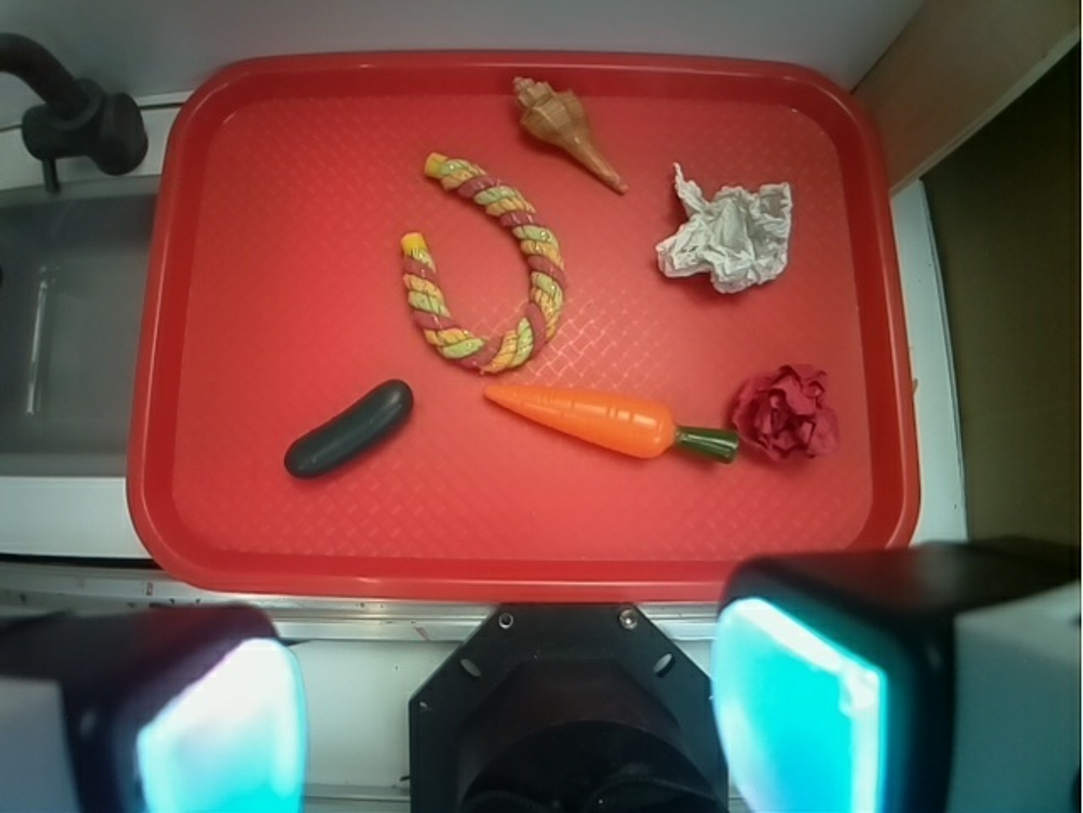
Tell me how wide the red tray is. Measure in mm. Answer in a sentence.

I'd estimate 391 mm.

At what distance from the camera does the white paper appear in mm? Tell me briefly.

Depth: 280 mm.

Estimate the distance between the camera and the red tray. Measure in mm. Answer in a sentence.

The depth is 274 mm.

